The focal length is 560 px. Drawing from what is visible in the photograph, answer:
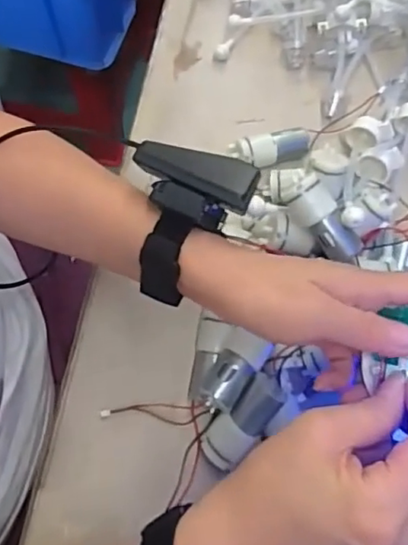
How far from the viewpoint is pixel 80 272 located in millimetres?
539

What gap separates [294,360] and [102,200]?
0.170 metres

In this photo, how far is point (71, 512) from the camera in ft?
1.238

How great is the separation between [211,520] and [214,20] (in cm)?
39.7

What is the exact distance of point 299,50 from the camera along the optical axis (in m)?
0.470

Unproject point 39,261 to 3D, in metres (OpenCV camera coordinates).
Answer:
(-0.145, -0.014, 0.490)

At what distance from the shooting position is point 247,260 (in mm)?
310

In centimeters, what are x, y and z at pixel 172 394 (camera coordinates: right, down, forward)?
(-2.2, 7.5, 39.5)

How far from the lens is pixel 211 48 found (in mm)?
475

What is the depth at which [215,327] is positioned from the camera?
397mm

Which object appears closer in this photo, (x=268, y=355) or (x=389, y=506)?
(x=389, y=506)

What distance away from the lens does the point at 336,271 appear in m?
0.303

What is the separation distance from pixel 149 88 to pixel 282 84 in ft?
0.390

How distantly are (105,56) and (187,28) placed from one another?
0.973 ft

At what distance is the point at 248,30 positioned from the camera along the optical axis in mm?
484

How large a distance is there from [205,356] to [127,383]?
0.056 meters

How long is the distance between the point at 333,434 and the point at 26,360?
0.235m

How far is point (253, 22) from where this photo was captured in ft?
1.543

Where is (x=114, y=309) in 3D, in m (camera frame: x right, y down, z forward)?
(-0.065, 0.022, 0.410)
